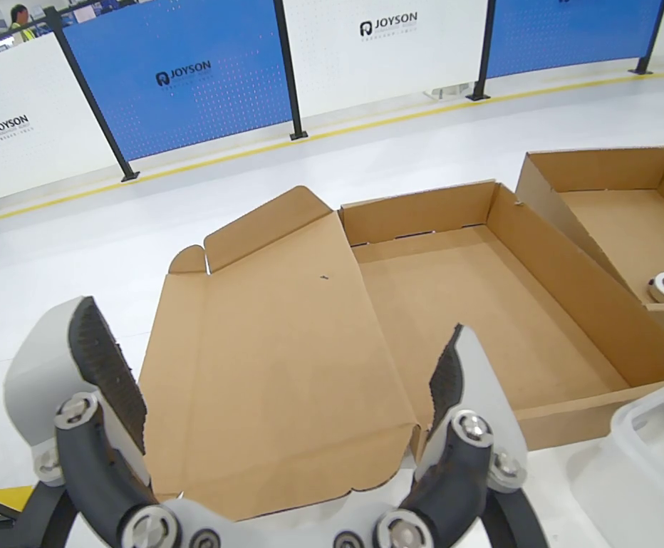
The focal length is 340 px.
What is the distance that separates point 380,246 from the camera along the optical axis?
512 millimetres

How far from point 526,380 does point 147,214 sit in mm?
2327

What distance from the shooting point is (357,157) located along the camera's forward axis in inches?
93.41

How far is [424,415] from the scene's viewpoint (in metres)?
0.312

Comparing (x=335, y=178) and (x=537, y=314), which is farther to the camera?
(x=335, y=178)

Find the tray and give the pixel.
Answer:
(635, 511)

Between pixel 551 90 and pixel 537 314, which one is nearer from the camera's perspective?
pixel 537 314

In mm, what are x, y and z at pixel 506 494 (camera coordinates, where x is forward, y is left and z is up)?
(82, -42, -53)

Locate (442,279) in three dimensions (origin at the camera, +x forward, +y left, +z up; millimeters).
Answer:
(450, -135, -8)

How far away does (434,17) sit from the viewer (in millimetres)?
2542

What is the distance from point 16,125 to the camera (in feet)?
7.386

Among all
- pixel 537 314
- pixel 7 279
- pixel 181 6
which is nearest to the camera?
pixel 537 314

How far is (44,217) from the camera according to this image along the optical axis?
89.88 inches

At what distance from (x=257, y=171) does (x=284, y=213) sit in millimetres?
2119

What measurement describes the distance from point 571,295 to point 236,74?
109.53 inches

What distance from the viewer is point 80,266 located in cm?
175.3

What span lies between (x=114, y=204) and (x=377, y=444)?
2720mm

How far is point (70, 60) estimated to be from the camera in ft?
7.088
